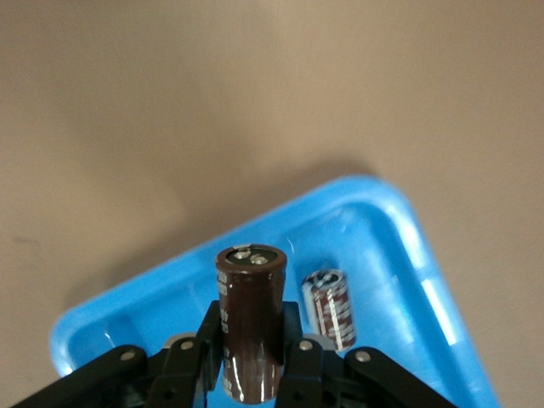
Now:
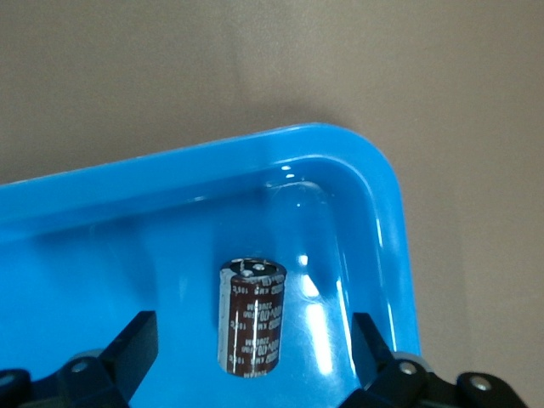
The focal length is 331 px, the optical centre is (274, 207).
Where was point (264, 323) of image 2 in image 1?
[340, 314]
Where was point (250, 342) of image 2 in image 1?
[333, 329]
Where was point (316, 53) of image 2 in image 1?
[328, 123]
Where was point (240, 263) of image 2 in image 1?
[314, 277]
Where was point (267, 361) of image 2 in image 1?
[348, 339]
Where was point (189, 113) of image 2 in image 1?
[254, 187]
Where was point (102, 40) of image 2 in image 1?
[189, 157]
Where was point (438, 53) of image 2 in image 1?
[417, 95]
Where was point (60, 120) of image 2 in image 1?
[177, 213]
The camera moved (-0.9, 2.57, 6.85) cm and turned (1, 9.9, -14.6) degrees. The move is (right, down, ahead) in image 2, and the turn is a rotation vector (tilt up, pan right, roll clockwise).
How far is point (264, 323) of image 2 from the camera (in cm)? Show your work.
Same point in image 1: (340, 314)
Lens distortion: small
Corrected for the turn = (340, 314) rotated by (-1, -9.9, 14.6) degrees = (253, 325)
Shift in x = 253 - 264 = -11 px
Pixels from centre = 253 - 274 = -21 px
Depth = (focal length * move right - pixels from centre * move ahead) / shift = (331 * (-0.9) - (-21) * 6.85) / (-11) = (-297.9 - (-143.85)) / (-11) = -154.05 / (-11) = 14.0 cm
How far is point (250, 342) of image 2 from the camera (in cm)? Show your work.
Same point in image 1: (333, 329)
Lens distortion: small
Corrected for the turn = (333, 329) rotated by (-1, -9.9, 14.6) degrees = (243, 338)
Shift in x = 243 - 250 = -7 px, too small to triangulate
Depth by eye ≈ 14.1 cm
